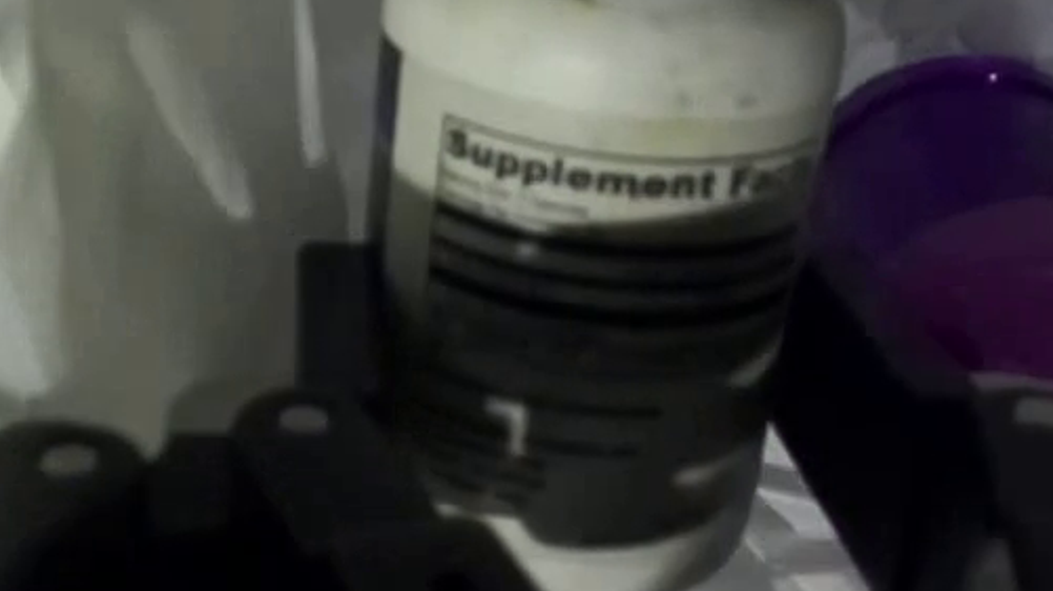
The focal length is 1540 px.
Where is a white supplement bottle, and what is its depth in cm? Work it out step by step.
Pixel: (610, 64)
Endpoints: (377, 123), (816, 172)
Span in the image = √((816 − 377)² + (172 − 123)²) = 442 px
Physical span ≈ 4.3 cm
Depth = focal length × physical span ÷ span in the image = 1540 × 4.3 ÷ 442 = 15.0 cm
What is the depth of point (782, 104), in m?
0.143
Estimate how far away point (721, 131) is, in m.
0.141
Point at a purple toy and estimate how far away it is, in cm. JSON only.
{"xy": [1030, 263], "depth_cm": 17.5}
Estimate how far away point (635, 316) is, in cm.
14.7
